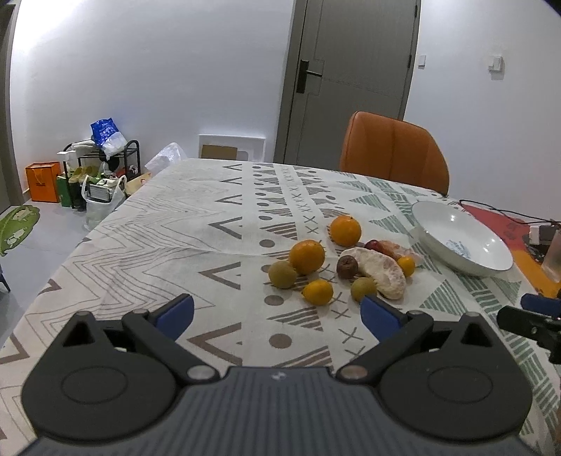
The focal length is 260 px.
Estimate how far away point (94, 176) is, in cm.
151.4
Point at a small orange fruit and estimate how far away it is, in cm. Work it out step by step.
Pixel: (345, 232)
Edges: (331, 223), (359, 238)
Apparent size = √((359 − 331)² + (238 − 223)²) = 32 px
Physical size ≈ 4.2 cm
Distance from the camera = focal length × physical size / apparent size = 260 × 4.2 / 32 = 34.1 cm
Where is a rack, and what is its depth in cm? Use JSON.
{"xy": [133, 148], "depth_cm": 160.0}
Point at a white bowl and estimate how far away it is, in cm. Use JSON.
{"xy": [456, 236], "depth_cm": 39.9}
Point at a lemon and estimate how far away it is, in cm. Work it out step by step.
Pixel: (318, 292)
Edges: (307, 284), (330, 300)
Apparent size = √((330 − 307)² + (300 − 284)²) = 28 px
Physical size ≈ 2.7 cm
Distance from the camera = focal length × physical size / apparent size = 260 × 2.7 / 28 = 25.1 cm
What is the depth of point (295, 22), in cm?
127.0
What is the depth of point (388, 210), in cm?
44.9
